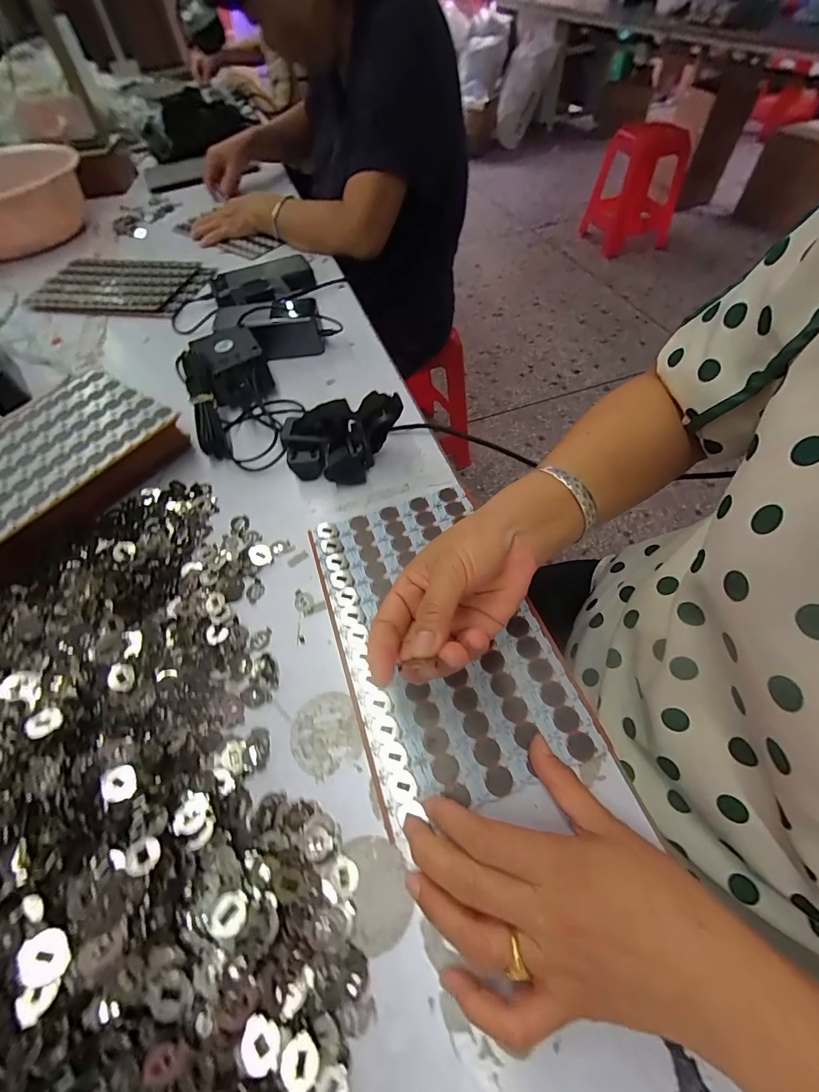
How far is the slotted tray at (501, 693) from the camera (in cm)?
33.1
